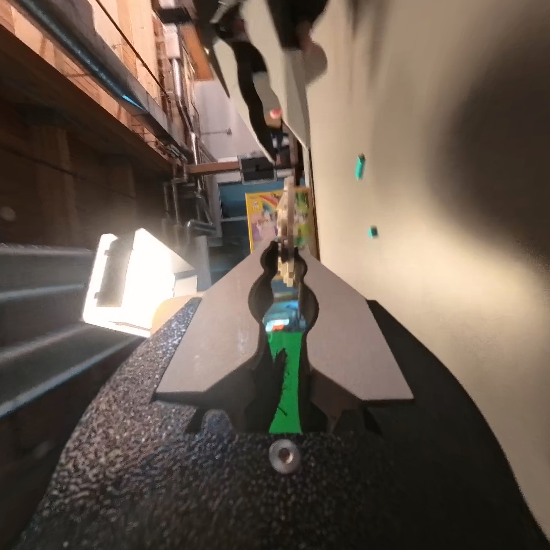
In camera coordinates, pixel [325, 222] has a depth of 16.3 inches.
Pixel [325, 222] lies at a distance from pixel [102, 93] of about 192.5 inches.
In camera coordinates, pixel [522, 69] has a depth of 2.6 inches.
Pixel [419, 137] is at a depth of 4.6 inches.
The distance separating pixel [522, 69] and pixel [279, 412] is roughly 8.7 inches.
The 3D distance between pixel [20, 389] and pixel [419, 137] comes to 105.1 inches.
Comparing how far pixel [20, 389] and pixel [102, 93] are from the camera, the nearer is pixel [20, 389].
